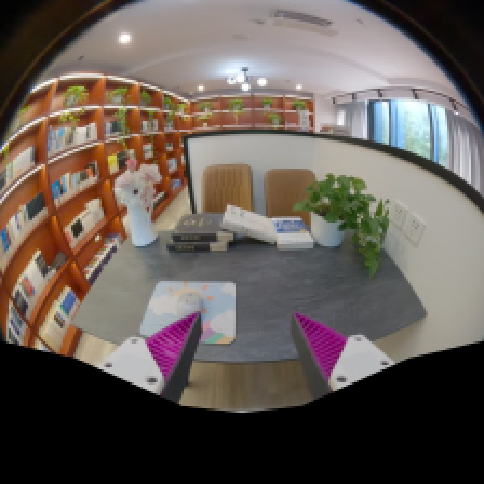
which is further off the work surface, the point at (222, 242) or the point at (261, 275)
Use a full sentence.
The one that's higher is the point at (222, 242).
